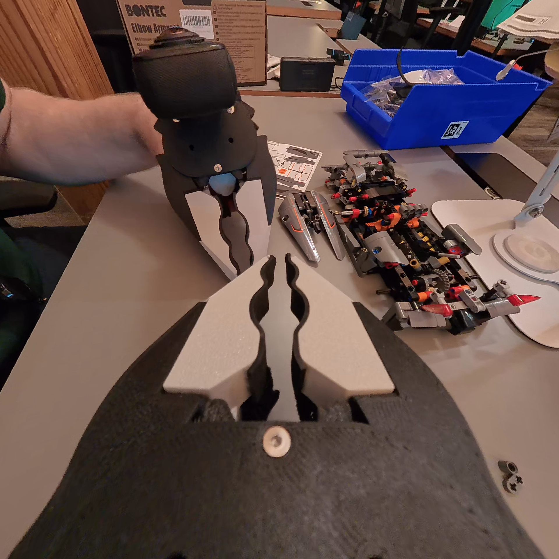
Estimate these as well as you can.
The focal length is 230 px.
real distance pixel (80, 294) to pixel (443, 114): 59.5 centimeters
more distant: pixel (396, 38) or pixel (331, 291): Pixel (396, 38)
camera depth of pixel (516, 350): 22.5 centimeters
pixel (155, 55) observed depth: 9.7 centimeters
